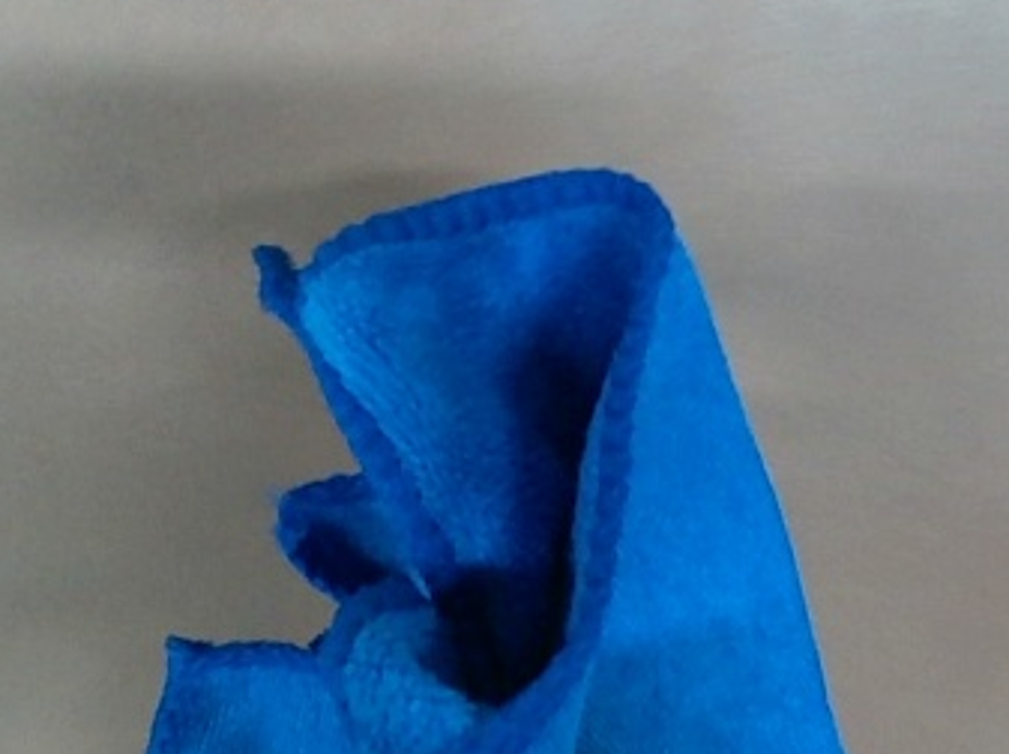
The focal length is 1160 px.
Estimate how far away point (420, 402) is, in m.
0.161
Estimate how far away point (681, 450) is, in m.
0.174
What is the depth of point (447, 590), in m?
0.157
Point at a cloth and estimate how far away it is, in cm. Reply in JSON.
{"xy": [552, 561], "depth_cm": 15.7}
